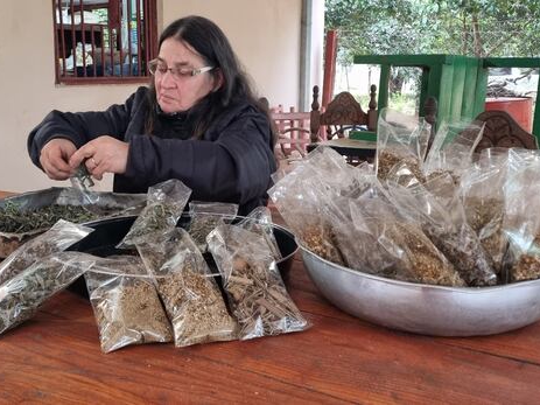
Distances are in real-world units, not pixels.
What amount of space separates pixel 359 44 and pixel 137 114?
5.77 m

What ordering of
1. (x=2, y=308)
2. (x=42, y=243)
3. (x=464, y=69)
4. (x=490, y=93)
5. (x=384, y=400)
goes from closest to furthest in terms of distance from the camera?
(x=384, y=400), (x=2, y=308), (x=42, y=243), (x=464, y=69), (x=490, y=93)

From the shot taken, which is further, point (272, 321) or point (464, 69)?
point (464, 69)

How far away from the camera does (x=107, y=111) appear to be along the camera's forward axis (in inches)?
68.3

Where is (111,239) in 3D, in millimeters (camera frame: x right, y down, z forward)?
(-266, 63, 984)

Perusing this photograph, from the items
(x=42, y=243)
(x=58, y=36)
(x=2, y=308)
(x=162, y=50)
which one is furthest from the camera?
(x=58, y=36)

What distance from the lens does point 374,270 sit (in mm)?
690

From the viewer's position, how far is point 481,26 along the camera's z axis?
6592mm

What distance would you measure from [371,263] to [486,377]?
0.53ft

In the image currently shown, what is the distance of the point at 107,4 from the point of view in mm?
3440

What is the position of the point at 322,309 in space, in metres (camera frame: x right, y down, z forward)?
(0.07, 0.14, 0.78)

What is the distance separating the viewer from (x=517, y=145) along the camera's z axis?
1.67 meters

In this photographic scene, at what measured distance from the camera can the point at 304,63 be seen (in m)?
5.79

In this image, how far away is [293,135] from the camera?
528cm

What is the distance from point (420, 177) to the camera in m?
0.82

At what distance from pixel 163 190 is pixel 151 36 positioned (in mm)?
2961

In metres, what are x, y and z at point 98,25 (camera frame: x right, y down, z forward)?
(-0.99, -1.03, 3.39)

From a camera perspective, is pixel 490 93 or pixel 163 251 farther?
pixel 490 93

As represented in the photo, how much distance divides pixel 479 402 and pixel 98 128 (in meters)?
1.34

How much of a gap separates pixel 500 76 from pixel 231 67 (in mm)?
4961

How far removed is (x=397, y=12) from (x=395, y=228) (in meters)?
6.61

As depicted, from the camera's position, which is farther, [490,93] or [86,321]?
[490,93]

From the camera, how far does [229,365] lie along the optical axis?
0.62 m
